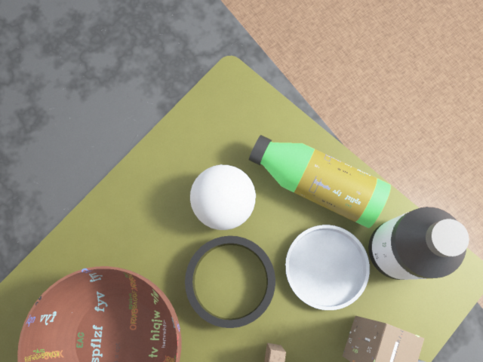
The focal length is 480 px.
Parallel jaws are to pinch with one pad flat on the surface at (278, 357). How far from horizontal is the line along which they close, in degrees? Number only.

90

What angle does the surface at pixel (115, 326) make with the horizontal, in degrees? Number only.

0

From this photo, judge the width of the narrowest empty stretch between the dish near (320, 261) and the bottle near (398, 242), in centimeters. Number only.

0.6

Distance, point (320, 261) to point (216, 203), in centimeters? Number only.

13.4

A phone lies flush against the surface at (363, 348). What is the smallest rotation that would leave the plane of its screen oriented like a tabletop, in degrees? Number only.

90

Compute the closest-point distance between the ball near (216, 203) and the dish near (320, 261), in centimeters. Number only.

5.4

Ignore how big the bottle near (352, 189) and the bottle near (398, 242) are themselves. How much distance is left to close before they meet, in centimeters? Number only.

1.0

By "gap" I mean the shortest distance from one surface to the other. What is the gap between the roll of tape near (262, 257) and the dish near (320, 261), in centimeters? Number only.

1.3

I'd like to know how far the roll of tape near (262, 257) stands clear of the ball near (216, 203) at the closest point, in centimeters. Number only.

0.7

